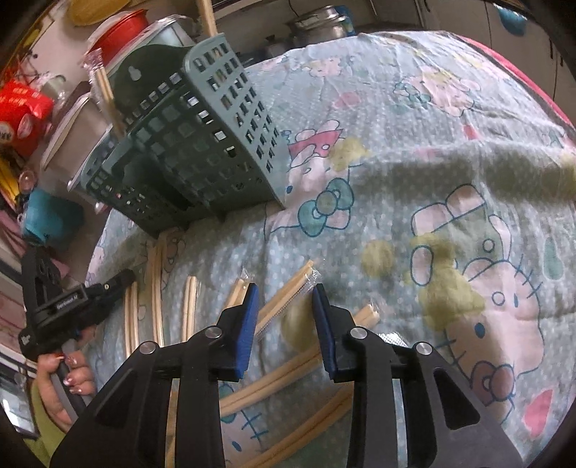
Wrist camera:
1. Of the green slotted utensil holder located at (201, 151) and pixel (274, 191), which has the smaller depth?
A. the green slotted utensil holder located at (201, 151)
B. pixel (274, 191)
A
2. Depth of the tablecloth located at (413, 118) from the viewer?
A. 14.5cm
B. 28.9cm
A
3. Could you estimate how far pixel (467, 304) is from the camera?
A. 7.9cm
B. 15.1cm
A
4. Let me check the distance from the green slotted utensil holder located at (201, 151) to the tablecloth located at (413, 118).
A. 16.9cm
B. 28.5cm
A
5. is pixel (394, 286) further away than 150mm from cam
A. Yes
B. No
B
